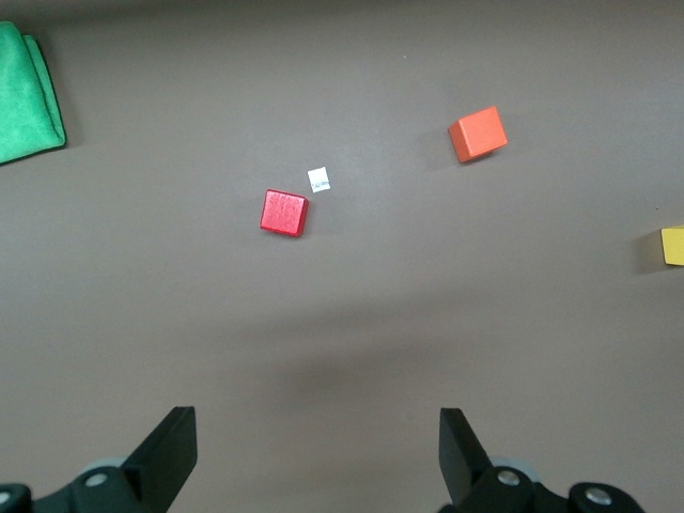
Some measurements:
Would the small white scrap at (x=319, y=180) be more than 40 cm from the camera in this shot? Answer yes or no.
yes

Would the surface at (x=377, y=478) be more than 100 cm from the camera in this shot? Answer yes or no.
no

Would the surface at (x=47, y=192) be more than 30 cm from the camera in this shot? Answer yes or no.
yes

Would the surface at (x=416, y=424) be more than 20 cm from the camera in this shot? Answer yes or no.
yes

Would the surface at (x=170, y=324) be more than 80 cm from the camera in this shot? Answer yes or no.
no

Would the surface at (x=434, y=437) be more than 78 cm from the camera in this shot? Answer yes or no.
no

